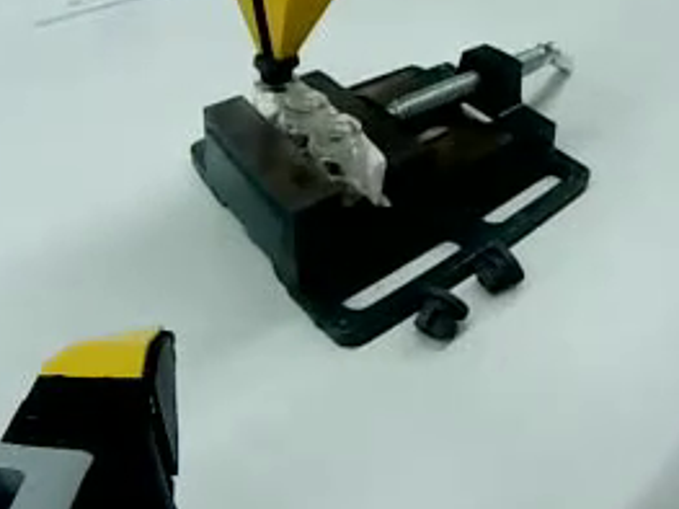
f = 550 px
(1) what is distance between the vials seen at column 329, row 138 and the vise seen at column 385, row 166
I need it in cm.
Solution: 2.3 centimeters
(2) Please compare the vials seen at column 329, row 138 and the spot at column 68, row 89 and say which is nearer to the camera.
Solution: The vials seen at column 329, row 138
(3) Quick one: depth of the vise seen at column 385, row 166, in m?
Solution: 0.196 meters
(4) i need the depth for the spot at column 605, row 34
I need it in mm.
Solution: 375 millimeters
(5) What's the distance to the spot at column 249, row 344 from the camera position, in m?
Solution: 0.194 meters
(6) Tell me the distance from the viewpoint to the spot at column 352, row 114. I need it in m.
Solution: 0.218 meters
